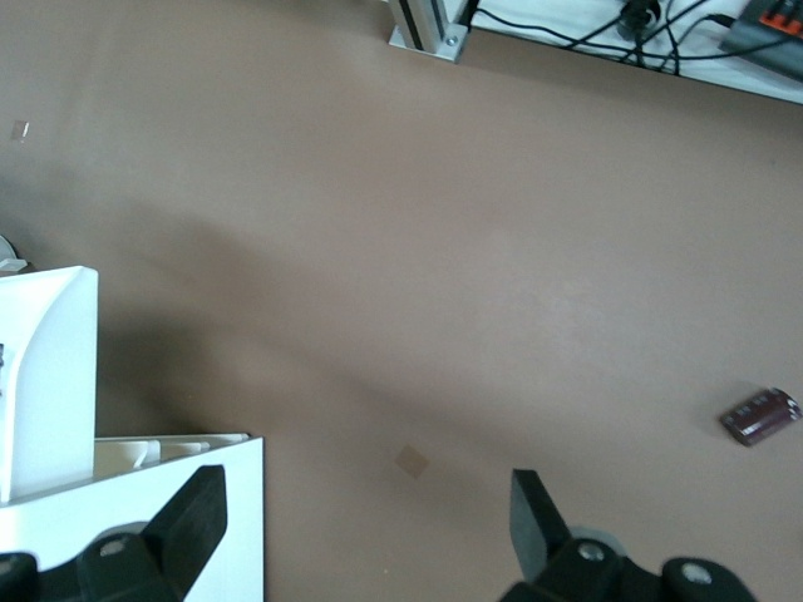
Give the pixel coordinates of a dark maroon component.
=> (760,415)
